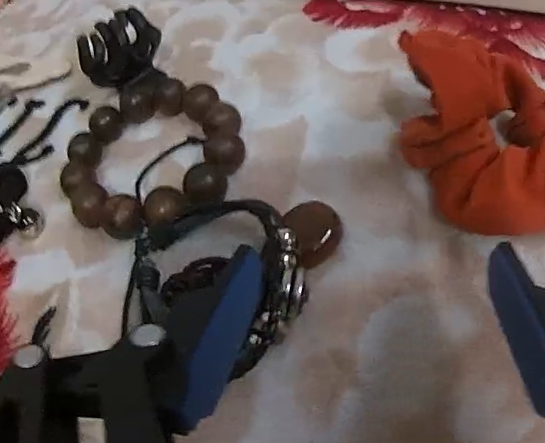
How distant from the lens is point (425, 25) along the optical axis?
9.05 inches

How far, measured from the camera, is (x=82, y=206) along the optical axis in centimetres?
17.9

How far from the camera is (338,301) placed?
149mm

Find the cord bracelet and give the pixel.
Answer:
(289, 279)

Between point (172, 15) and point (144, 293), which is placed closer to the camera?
point (144, 293)

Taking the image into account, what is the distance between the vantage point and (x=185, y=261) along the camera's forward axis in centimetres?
16.9

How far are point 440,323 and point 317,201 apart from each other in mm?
70

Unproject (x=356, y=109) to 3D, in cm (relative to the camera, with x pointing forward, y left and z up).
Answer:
(20.0, -3.9, 5.3)

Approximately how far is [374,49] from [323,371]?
174mm

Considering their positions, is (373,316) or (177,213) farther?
(177,213)

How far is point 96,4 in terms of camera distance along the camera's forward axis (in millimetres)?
304

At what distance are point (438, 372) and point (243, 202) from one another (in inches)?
3.54

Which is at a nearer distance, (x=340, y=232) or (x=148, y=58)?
(x=340, y=232)

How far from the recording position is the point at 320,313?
0.484ft

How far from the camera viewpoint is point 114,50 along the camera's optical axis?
8.20 inches

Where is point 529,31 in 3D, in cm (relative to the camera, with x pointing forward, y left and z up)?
(21.6, -15.6, 11.4)

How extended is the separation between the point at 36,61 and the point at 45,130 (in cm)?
7.4

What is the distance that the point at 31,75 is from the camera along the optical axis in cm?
25.2

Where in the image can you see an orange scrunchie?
[506, 143]
